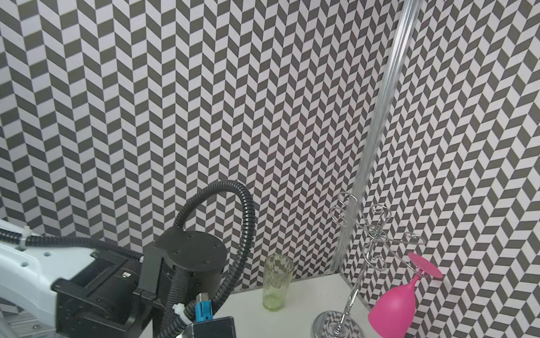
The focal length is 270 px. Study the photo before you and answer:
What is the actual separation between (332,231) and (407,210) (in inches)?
11.22

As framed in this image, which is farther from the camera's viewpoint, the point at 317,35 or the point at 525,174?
the point at 317,35

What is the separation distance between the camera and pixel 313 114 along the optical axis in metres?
0.745

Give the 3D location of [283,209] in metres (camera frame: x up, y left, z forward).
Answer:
(-0.121, -0.046, 0.809)

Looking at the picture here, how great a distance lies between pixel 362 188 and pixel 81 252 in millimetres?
745

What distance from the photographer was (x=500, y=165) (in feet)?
1.619

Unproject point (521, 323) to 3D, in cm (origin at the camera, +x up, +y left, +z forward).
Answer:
(-26.4, -46.2, 43.5)

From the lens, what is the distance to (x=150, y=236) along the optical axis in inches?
27.07

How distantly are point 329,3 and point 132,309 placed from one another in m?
0.685

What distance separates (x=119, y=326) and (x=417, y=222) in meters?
0.660

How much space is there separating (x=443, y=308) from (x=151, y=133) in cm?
75.6

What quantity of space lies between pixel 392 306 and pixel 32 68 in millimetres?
787

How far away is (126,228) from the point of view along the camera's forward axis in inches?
26.10

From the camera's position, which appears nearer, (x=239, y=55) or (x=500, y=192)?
(x=500, y=192)

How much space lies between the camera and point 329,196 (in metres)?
0.855

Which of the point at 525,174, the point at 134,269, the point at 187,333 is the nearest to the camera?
the point at 187,333

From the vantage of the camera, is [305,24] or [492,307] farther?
[305,24]

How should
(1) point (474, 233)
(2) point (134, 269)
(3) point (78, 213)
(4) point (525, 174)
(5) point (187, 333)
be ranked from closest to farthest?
(5) point (187, 333) < (2) point (134, 269) < (4) point (525, 174) < (1) point (474, 233) < (3) point (78, 213)

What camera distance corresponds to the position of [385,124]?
771 mm

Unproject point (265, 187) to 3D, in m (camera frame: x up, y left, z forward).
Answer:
(-0.055, 0.008, 0.763)

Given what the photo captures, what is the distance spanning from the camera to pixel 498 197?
49.0cm

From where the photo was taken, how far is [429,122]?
64.4 cm

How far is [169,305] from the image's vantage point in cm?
22.9
